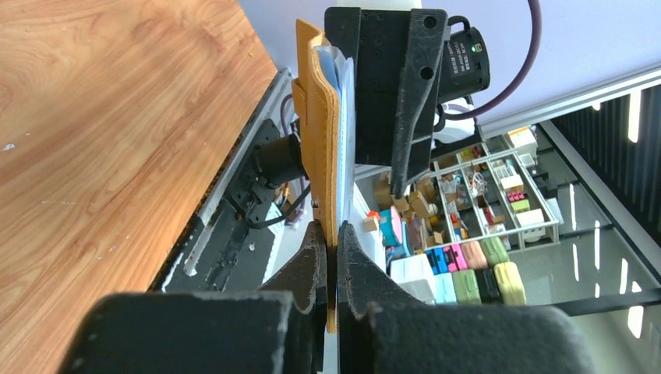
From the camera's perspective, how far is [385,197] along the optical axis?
420.2 cm

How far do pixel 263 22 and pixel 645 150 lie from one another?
14.157ft

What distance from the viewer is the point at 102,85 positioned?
294 millimetres

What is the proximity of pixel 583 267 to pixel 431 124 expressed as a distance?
4.738 m

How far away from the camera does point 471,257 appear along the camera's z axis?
408.6 centimetres

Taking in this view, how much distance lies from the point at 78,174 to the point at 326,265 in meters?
0.249

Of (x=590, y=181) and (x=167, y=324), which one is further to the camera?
(x=590, y=181)

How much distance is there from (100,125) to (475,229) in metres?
4.646

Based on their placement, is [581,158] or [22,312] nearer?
[22,312]

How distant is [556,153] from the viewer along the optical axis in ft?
14.940

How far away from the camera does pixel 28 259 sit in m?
0.211

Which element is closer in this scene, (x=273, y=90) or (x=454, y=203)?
(x=273, y=90)

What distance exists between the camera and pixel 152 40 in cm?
36.7

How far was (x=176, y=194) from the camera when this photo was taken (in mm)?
337

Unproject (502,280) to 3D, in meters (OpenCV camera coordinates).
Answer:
(1.778, 0.966, 3.597)

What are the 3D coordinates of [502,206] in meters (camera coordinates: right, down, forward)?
(2.164, 0.208, 4.386)

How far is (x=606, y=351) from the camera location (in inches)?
140.09

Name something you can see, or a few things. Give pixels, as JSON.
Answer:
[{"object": "card holder", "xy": [319, 132]}]
